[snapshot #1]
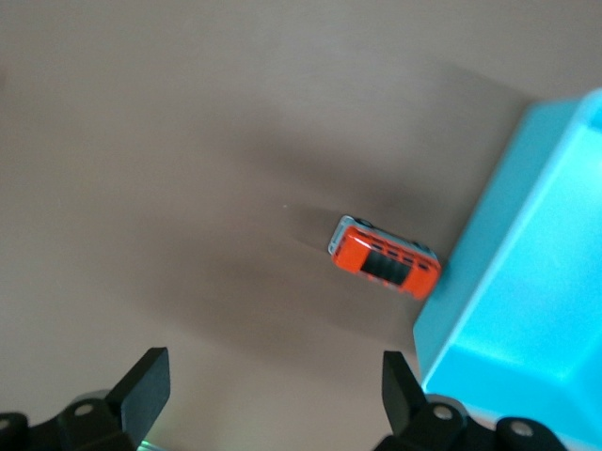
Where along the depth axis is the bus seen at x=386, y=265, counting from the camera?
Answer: About 0.381 metres
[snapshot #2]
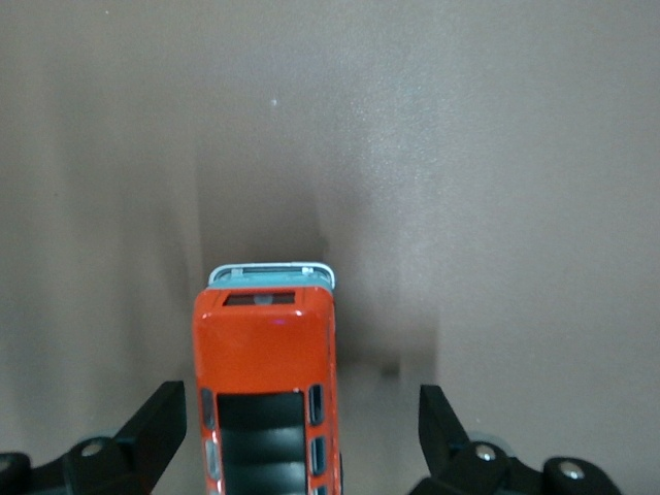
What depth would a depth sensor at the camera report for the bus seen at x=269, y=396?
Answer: About 0.123 metres
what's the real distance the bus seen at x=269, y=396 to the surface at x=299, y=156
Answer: About 0.094 metres
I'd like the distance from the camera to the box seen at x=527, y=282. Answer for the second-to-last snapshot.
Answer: About 0.430 metres
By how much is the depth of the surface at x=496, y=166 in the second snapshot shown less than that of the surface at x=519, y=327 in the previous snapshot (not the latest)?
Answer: 0.281 metres
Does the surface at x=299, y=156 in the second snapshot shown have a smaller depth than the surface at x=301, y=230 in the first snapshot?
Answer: Yes
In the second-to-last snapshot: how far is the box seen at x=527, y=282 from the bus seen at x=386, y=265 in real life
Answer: About 0.189 metres
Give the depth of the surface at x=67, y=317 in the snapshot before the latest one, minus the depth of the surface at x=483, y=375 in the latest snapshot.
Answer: 0.316 metres
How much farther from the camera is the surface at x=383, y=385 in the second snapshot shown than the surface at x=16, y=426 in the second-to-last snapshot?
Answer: 0.082 metres
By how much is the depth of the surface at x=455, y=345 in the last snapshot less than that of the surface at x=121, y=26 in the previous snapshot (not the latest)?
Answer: 0.194 metres
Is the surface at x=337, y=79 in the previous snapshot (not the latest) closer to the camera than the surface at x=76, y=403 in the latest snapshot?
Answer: No
